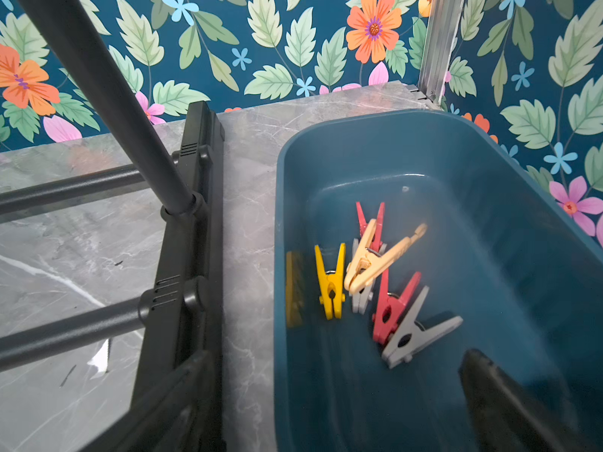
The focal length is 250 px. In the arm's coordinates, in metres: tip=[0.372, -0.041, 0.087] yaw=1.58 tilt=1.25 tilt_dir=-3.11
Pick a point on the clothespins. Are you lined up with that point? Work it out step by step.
Clothespins: pixel (368, 279)
Spot straight below the gripper: (341, 409)
Offset right in the image ≈ 0.023 m
Offset up in the image ≈ 0.075 m
Image right, in the arm's axes = (cos(yaw), sin(yaw)) = (cos(1.58), sin(1.58)) = (-0.009, 1.000)
Image up, in the arm's axes = (-sin(yaw), cos(yaw)) = (-1.000, -0.009)
Move = offset right × image right + offset up × image up = 0.023 × (-0.009, 1.000) + 0.075 × (-1.000, -0.009) = (-0.075, 0.022) m
Target = tip + move = (0.372, -0.041) + (-0.075, 0.022) = (0.297, -0.019) m
Distance to move = √((-0.075)² + 0.022²) = 0.078 m
Lined up (within 0.02 m)? 0.078 ≥ 0.02, so no
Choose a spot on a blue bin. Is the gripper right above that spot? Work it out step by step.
Blue bin: pixel (543, 255)
Spot straight below the gripper: (341, 409)
Offset right in the image ≈ 0.133 m
Offset up in the image ≈ 0.070 m
Image right, in the arm's axes = (cos(yaw), sin(yaw)) = (cos(1.58), sin(1.58)) = (-0.009, 1.000)
Image up, in the arm's axes = (-sin(yaw), cos(yaw)) = (-1.000, -0.009)
Move = offset right × image right + offset up × image up = 0.133 × (-0.009, 1.000) + 0.070 × (-1.000, -0.009) = (-0.071, 0.132) m
Target = tip + move = (0.372, -0.041) + (-0.071, 0.132) = (0.301, 0.091) m
Distance to move = √((-0.071)² + 0.132²) = 0.150 m
Lined up (within 0.02 m)? 0.150 ≥ 0.02, so no
